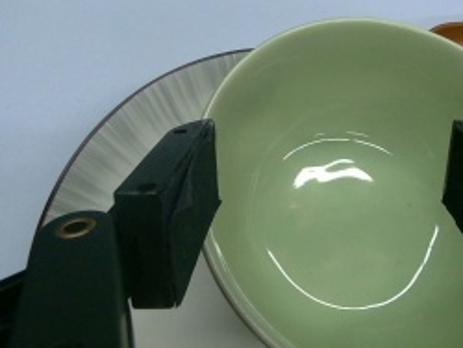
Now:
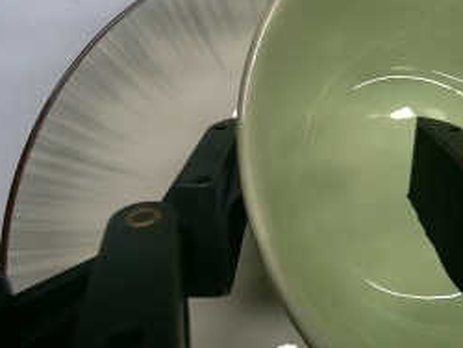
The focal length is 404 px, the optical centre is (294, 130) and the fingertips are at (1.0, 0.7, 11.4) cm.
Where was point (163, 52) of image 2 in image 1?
[147, 133]
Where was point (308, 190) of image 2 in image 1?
[259, 233]
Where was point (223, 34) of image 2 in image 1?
[193, 117]
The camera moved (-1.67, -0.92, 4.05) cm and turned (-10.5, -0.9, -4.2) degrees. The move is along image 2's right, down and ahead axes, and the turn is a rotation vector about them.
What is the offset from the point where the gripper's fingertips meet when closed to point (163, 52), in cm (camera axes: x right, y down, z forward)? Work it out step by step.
Same point in image 1: (147, 133)
Lens distortion: small
Corrected for the turn = (147, 133) rotated by (10.5, 0.9, 4.2) degrees = (154, 48)
Parallax in x = 154 - 163 = -9 px, too small to triangulate
Depth ≈ 12.8 cm
Right of the camera = (x - centre x) * depth / focal length = (163 - 294) * 12.8 / 404 = -4.2 cm
Down from the camera = (y - centre y) * depth / focal length = (52 - 130) * 12.8 / 404 = -2.5 cm
From the fingertips = (right, down, depth) - fingertips = (-4.2, -2.5, 12.8) - (1.0, 0.7, 11.4) = (-5.2, -3.2, 1.4) cm
Is that point where the fingertips would close? no
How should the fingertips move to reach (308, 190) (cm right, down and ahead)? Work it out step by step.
Same point in image 1: (259, 233)
Lens distortion: small
Corrected for the turn = (259, 233) rotated by (10.5, 0.9, 4.2) degrees = (262, 154)
Parallax in x = 262 - 308 = -46 px
Pixels from centre = 262 - 294 = -32 px
Depth = (focal length * move right - pixels from centre * move ahead) / parallax = (404 * (-1.67) - (-32) * 4.05) / (-46) = (-674.68 - (-129.6)) / (-46) = -545.08 / (-46) = 11.8 cm
Right of the camera = (x - centre x) * depth / focal length = (308 - 294) * 11.8 / 404 = 0.4 cm
Down from the camera = (y - centre y) * depth / focal length = (190 - 130) * 11.8 / 404 = 1.8 cm
From the fingertips = (right, down, depth) - fingertips = (0.4, 1.8, 11.8) - (1.0, 0.7, 11.4) = (-0.6, 1.1, 0.4) cm
Is that point where the fingertips would close? maybe
